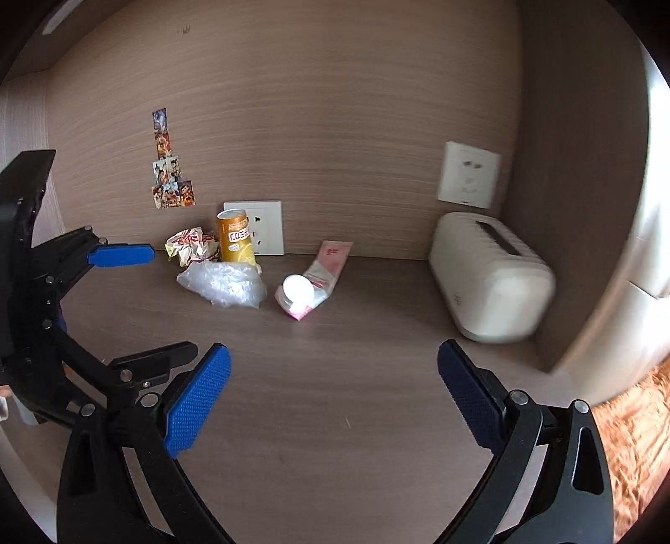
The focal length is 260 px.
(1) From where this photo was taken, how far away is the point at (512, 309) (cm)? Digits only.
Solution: 20.8
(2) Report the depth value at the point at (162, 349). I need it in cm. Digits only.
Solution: 11.3
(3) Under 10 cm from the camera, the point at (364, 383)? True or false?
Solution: false
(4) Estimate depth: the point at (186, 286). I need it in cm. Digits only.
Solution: 23.9
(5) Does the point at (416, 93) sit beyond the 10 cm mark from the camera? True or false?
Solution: true
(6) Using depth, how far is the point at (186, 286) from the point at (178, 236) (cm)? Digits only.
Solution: 11.9
